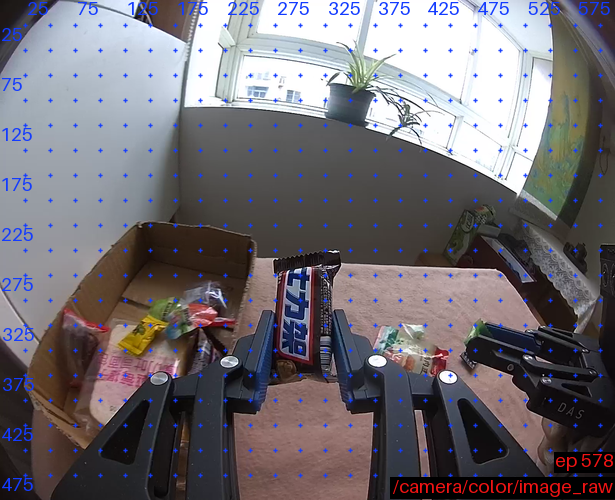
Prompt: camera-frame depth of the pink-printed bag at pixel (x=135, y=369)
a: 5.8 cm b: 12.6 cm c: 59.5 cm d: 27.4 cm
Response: b

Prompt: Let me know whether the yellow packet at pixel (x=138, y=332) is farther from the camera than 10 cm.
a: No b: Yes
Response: b

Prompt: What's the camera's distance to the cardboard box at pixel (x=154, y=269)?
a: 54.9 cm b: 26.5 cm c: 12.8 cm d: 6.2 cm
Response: b

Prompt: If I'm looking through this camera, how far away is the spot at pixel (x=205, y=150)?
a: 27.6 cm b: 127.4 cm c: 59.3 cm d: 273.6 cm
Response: c

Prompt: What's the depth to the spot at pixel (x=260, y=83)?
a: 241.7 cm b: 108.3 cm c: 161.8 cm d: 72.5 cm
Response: b

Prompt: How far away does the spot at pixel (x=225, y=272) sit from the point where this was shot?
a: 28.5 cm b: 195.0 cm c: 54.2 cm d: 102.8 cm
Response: a

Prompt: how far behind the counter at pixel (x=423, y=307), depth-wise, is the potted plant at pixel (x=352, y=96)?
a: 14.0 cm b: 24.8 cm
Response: b

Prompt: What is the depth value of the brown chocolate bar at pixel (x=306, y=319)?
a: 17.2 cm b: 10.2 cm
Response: b

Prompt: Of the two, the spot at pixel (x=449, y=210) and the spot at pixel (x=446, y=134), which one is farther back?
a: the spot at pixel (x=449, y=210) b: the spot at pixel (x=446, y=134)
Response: b

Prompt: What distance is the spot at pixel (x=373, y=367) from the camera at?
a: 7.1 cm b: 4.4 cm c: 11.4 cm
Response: a

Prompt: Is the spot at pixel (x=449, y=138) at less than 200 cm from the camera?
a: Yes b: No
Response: a

